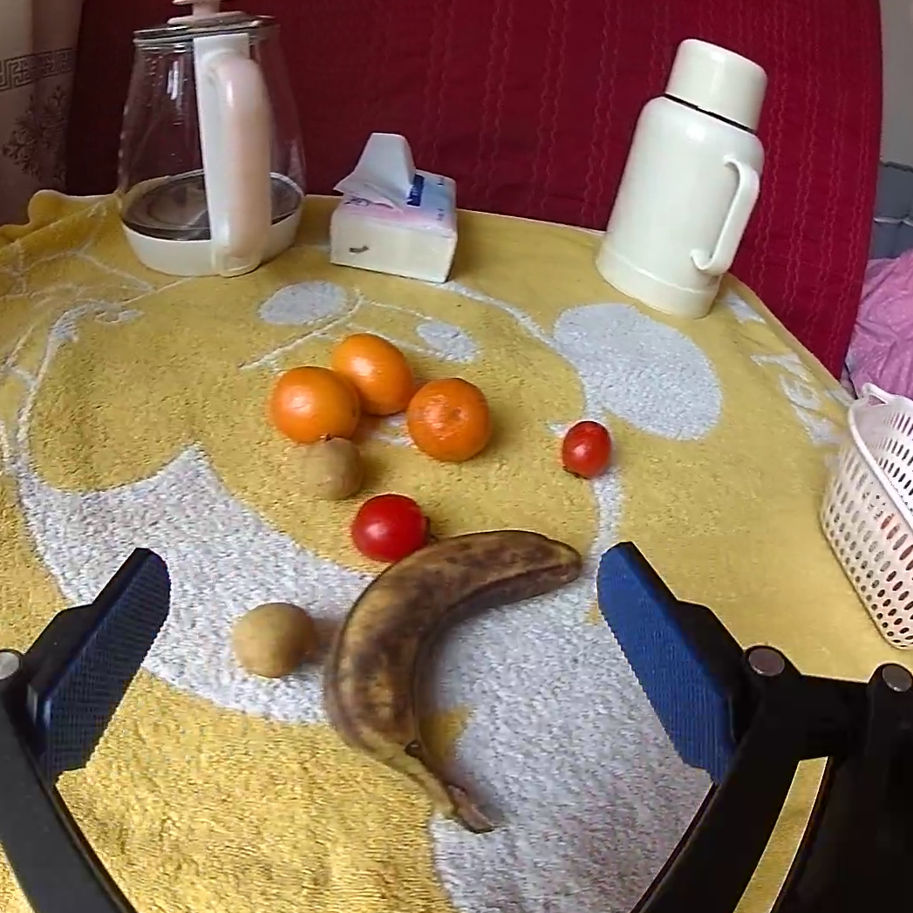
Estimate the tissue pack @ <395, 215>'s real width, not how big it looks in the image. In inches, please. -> 3.6
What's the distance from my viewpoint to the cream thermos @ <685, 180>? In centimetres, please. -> 36.8
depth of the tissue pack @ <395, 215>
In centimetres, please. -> 38.3
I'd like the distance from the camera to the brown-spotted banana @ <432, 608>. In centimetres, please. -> 17.5
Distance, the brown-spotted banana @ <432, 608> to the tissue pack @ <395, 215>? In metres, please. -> 0.294
